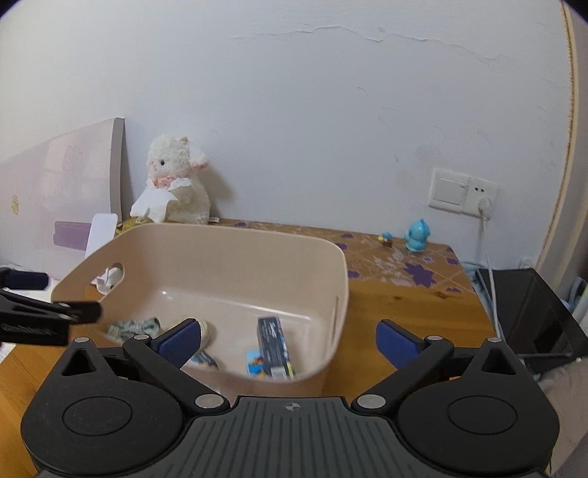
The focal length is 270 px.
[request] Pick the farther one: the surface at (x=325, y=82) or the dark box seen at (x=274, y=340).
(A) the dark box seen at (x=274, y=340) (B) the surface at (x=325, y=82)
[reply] B
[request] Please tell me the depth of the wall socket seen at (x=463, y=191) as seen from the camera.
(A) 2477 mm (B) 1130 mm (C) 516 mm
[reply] C
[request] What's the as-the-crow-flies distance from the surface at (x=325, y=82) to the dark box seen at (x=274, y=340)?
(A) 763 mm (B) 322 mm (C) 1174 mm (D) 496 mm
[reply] D
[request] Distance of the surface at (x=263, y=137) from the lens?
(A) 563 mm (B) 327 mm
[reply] A
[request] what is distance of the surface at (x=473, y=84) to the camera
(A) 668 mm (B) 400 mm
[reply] B
